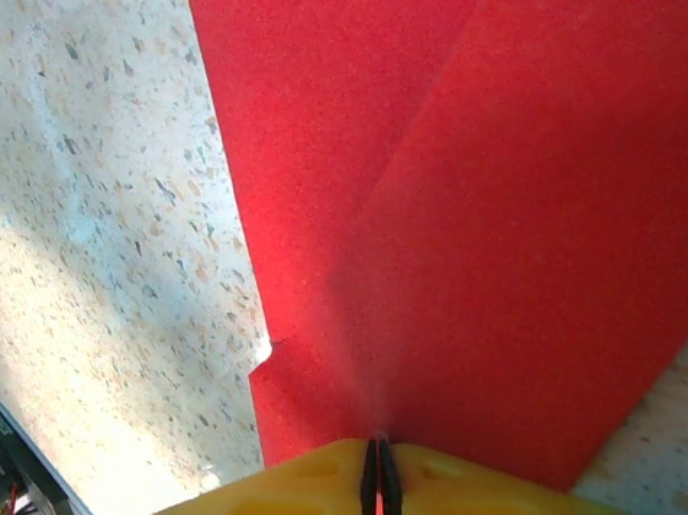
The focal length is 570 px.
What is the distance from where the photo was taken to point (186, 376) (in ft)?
0.470

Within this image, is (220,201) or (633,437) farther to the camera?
(220,201)

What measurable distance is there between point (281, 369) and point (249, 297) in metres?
0.014

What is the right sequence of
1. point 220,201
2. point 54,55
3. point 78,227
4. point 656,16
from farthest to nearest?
1. point 78,227
2. point 54,55
3. point 220,201
4. point 656,16

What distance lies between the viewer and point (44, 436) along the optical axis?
348 mm

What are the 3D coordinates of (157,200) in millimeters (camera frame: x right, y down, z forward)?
(-37, -11, 114)

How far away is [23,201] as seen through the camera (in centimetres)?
17.8

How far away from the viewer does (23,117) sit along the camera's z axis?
0.147 m

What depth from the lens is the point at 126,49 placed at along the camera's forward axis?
0.324 ft

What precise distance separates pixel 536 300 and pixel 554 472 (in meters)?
0.023

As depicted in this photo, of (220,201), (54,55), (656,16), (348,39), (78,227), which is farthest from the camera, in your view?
(78,227)

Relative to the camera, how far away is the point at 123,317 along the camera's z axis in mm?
157

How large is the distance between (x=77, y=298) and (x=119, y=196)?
2.72 inches

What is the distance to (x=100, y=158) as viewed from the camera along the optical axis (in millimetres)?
125

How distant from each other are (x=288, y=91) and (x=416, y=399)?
0.150 feet

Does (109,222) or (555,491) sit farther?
(109,222)

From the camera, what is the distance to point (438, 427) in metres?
0.080

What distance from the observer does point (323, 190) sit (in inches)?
3.06

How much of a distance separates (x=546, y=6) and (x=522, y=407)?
0.045 m

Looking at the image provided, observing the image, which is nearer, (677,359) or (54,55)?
(677,359)

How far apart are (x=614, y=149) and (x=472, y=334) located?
29mm

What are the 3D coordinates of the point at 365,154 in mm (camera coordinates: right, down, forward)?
(3, -13, 70)

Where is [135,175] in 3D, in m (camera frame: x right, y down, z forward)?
(-0.042, -0.016, 0.116)
